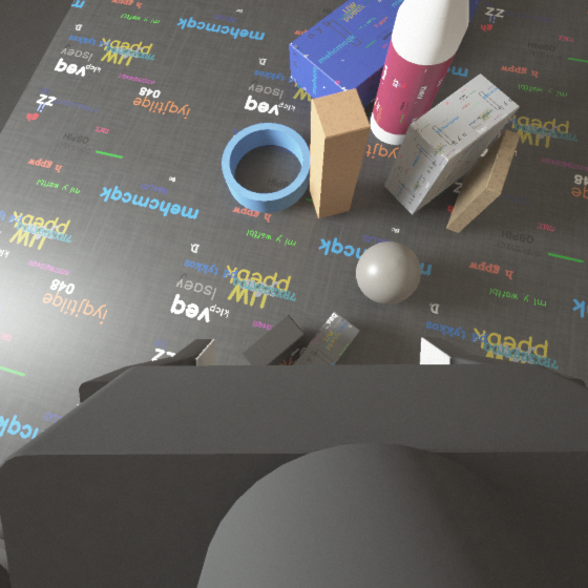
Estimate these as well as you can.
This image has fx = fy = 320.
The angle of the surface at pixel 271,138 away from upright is 0°.
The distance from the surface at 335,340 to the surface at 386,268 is 7.5 centimeters.
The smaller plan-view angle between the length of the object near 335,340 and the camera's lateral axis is 51°.
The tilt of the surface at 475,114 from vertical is 90°.
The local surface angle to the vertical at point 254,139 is 0°.
